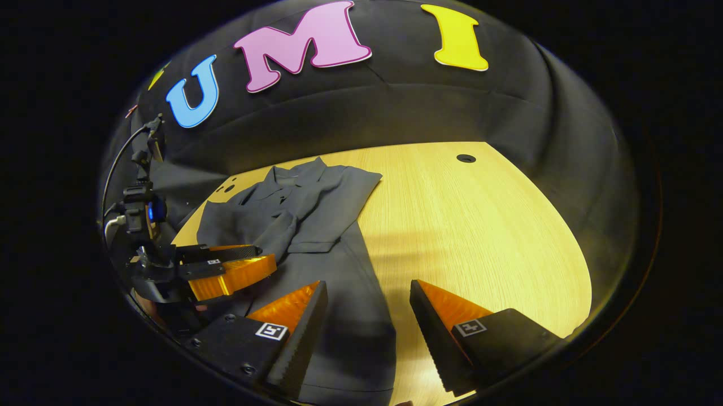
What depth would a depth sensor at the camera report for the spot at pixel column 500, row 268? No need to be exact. 0.17 m
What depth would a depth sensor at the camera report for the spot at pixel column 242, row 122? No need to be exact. 0.43 m
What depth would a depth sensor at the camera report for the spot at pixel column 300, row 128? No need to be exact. 0.48 m
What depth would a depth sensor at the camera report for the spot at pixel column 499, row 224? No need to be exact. 0.22 m
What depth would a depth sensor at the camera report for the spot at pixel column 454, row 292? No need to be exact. 0.17 m
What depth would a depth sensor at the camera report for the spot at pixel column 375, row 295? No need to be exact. 0.18 m
